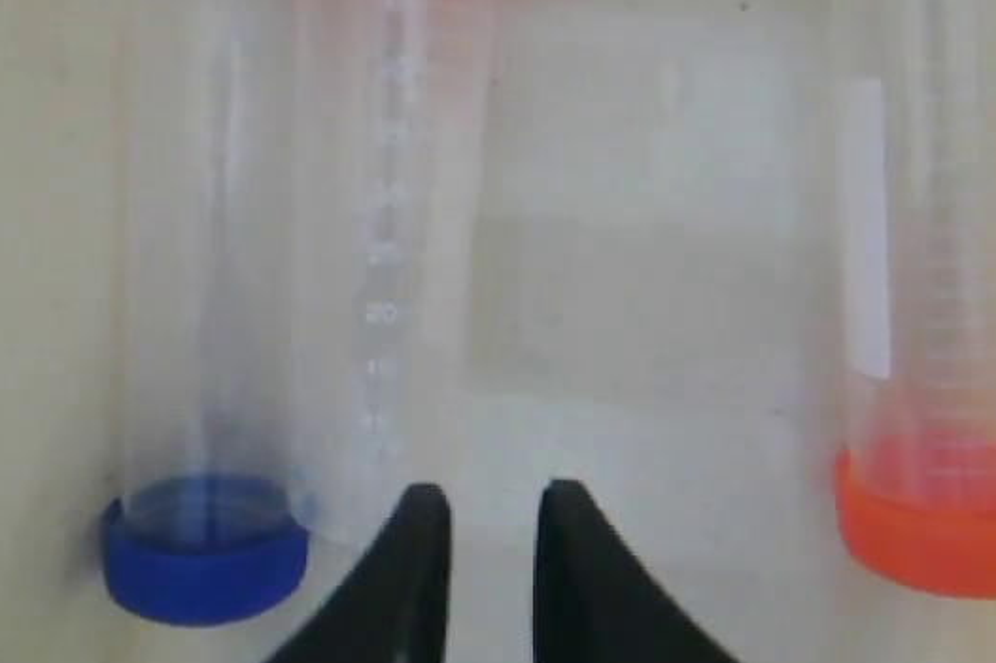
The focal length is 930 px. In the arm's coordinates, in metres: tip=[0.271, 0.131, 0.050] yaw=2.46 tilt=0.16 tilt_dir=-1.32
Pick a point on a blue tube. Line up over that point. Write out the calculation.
Blue tube: pixel (210, 365)
Where the gripper would land: (530, 404)
Offset right in the picture ≈ -0.061 m
Offset up in the picture ≈ 0.005 m
Picture right, in the arm's axes = (cos(yaw), sin(yaw)) = (cos(2.46), sin(2.46)) = (-0.777, 0.630)
Picture up, in the arm's axes = (-sin(yaw), cos(yaw)) = (-0.630, -0.777)
Move = offset right × picture right + offset up × picture up = -0.061 × (-0.777, 0.630) + 0.005 × (-0.630, -0.777) = (0.044, -0.042) m
Goal = tip + move = (0.271, 0.131) + (0.044, -0.042) = (0.315, 0.089) m
Distance to move = √(0.044² + (-0.042)²) = 0.061 m
Lined up to begin with (within 0.02 m)? 0.061 ≥ 0.02, so no
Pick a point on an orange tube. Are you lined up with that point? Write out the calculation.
Orange tube: pixel (399, 174)
Where the gripper would land: (530, 404)
Offset right in the picture ≈ -0.026 m
Offset up in the picture ≈ 0.041 m
Picture right, in the arm's axes = (cos(yaw), sin(yaw)) = (cos(2.46), sin(2.46)) = (-0.777, 0.630)
Picture up, in the arm's axes = (-sin(yaw), cos(yaw)) = (-0.630, -0.777)
Move = offset right × picture right + offset up × picture up = -0.026 × (-0.777, 0.630) + 0.041 × (-0.630, -0.777) = (-0.006, -0.048) m
Goal = tip + move = (0.271, 0.131) + (-0.006, -0.048) = (0.265, 0.083) m
Distance to move = √((-0.006)² + (-0.048)²) = 0.048 m
Lined up (within 0.02 m)? 0.048 ≥ 0.02, so no
